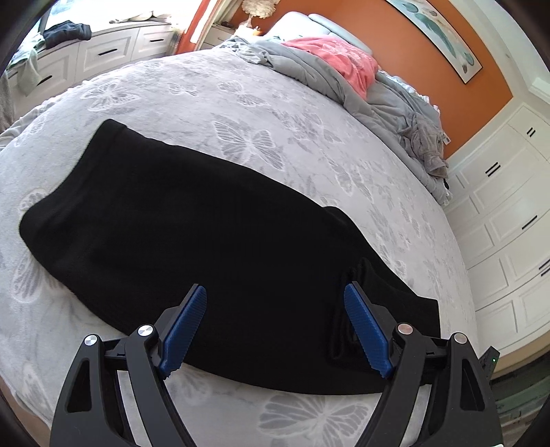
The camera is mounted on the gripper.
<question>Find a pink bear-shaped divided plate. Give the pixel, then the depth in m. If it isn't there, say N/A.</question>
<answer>N/A</answer>
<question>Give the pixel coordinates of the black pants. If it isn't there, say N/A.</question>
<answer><206, 224></answer>
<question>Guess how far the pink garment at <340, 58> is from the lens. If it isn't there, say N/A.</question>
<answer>0.836 m</answer>
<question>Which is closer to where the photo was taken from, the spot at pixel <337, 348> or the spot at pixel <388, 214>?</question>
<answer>the spot at pixel <337, 348></answer>
